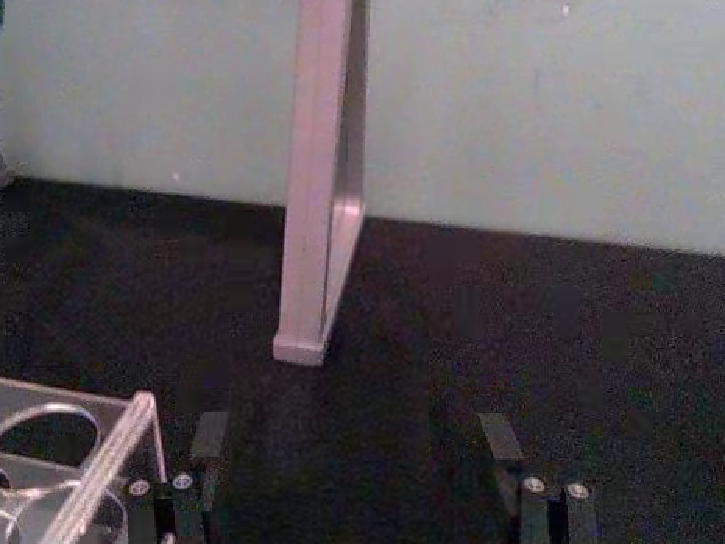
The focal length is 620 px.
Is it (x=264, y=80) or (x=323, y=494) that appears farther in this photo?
(x=264, y=80)

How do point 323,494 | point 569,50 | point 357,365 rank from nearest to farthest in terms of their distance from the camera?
1. point 323,494
2. point 357,365
3. point 569,50

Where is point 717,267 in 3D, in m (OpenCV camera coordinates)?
(0.238, -0.004, 0.425)

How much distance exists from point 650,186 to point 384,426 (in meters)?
0.268

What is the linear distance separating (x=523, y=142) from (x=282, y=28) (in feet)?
0.587

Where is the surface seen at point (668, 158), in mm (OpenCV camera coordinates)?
(202, -76, 413)

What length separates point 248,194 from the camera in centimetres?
46.5

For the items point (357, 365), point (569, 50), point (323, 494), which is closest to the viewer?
point (323, 494)

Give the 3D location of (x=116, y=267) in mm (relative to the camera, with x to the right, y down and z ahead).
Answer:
(-151, -3, 367)

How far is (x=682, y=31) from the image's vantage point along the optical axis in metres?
0.374

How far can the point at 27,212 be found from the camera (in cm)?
41.7

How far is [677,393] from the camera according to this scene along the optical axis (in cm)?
31.2

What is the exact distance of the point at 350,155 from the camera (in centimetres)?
40.0

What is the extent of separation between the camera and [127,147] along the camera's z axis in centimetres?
45.4

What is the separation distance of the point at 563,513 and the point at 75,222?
37.4 centimetres

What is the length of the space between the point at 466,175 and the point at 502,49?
3.48 inches

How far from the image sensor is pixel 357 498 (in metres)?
0.245

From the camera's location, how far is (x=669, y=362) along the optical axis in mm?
334

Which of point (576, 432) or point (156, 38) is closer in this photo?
point (576, 432)

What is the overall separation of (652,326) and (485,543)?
18.6 cm

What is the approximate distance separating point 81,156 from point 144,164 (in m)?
0.051

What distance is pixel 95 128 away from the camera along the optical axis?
44.9cm

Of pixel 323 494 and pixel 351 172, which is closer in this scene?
pixel 323 494
